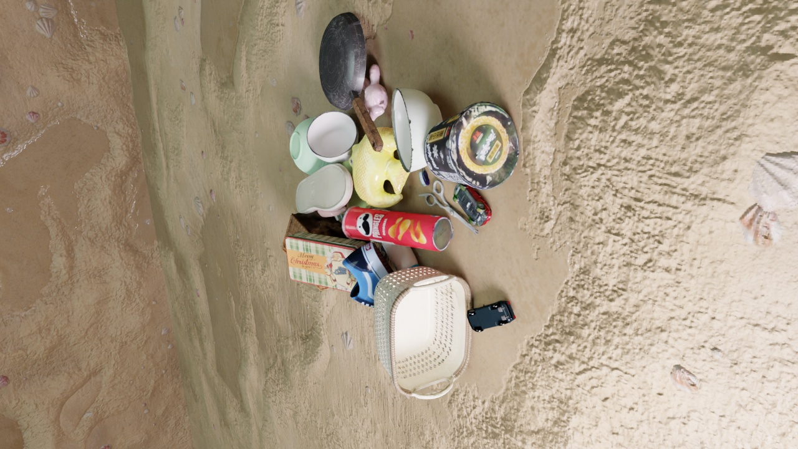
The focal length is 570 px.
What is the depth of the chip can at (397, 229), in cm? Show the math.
Edges: (342, 220), (452, 236)
Physical span across the view ~ 22.5 cm
Apparent span = sqrt((452 - 342)**2 + (236 - 220)**2) = 111 px
Distance from the camera = focal length * physical span / apparent span = 570 * 22.5 / 111 = 115.5 cm
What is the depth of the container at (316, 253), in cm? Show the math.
Edges: (321, 217), (321, 289)
Physical span across the view ~ 18.0 cm
Apparent span = 289 - 217 = 72 px
Distance from the camera = focal length * physical span / apparent span = 570 * 18.0 / 72 = 142.5 cm
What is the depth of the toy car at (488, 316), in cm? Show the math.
Edges: (469, 322), (513, 309)
Physical span across the view ~ 8.5 cm
Apparent span = sqrt((513 - 469)**2 + (322 - 309)**2) = 46 px
Distance from the camera = focal length * physical span / apparent span = 570 * 8.5 / 46 = 105.3 cm
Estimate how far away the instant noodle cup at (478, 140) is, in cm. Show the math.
Edges: (424, 145), (519, 145)
Physical span across the view ~ 15.9 cm
Apparent span = 519 - 424 = 95 px
Distance from the camera = focal length * physical span / apparent span = 570 * 15.9 / 95 = 95.4 cm
